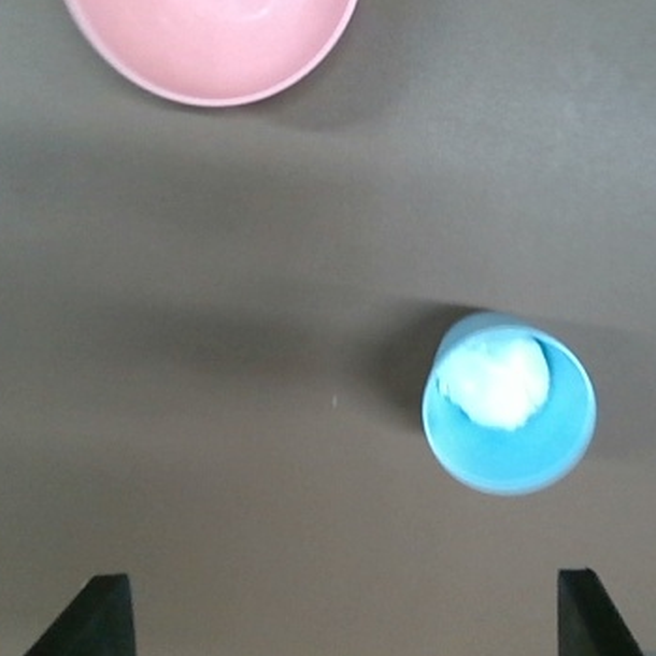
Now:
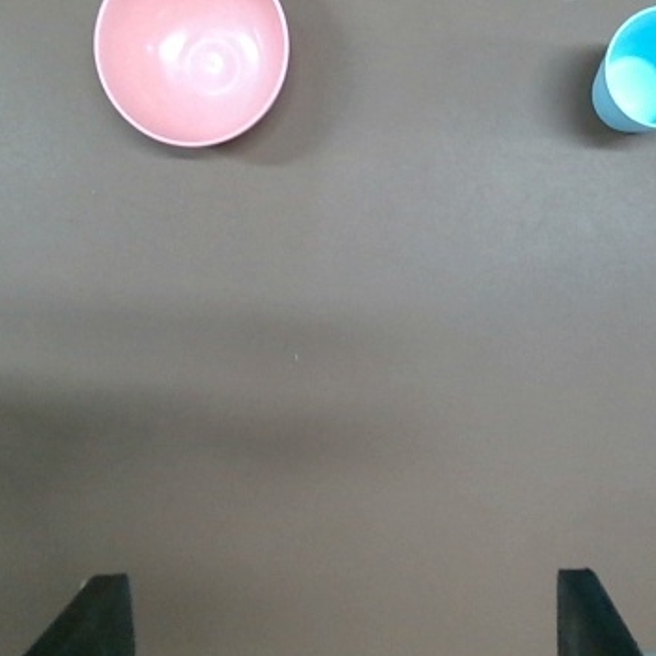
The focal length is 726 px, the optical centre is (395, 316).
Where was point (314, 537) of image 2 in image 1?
[344, 622]
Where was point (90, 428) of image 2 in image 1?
[49, 473]
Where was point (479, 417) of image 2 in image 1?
[574, 491]
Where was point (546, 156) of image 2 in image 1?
out of view
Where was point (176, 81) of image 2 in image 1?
out of view
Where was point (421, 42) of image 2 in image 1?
out of view
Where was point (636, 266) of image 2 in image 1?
out of view
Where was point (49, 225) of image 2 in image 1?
out of view
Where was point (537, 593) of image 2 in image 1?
out of view
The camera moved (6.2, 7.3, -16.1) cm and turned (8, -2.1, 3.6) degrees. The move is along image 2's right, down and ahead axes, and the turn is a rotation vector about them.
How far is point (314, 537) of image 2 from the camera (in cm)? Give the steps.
Same point in image 1: (344, 622)
Lens distortion: small
Corrected for the turn = (344, 622) rotated by (-8, 2.1, -3.6) degrees = (392, 751)
Shift in y = 751 - 537 = 214 px
Pixels from centre = 751 - 316 = 435 px
Depth = (focal length * move down - pixels from centre * move ahead) / shift = (726 * 7.3 - 435 * (-16.1)) / 214 = (5299.8 - (-7003.5)) / 214 = 12303.3 / 214 = 57.5 cm
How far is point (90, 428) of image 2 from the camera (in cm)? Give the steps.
Same point in image 1: (49, 473)
Lens distortion: small
Corrected for the turn = (49, 473) rotated by (-8, 2.1, -3.6) degrees = (81, 601)
Shift in y = 601 - 428 = 173 px
Pixels from centre = 601 - 316 = 285 px
Depth = (focal length * move down - pixels from centre * move ahead) / shift = (726 * 7.3 - 285 * (-16.1)) / 173 = (5299.8 - (-4588.5)) / 173 = 9888.3 / 173 = 57.2 cm
